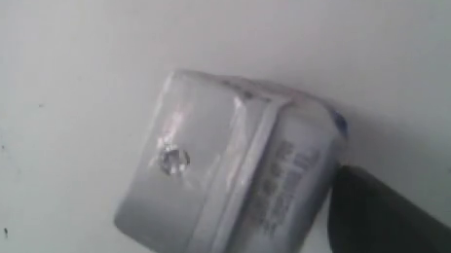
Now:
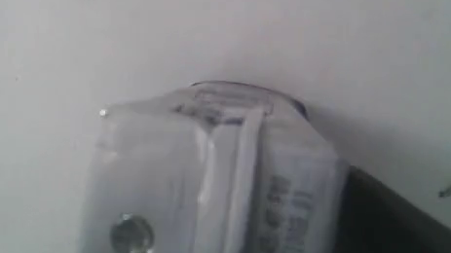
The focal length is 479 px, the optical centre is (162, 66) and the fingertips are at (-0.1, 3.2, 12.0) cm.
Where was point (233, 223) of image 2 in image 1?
[249, 164]
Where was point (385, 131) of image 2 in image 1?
[398, 123]
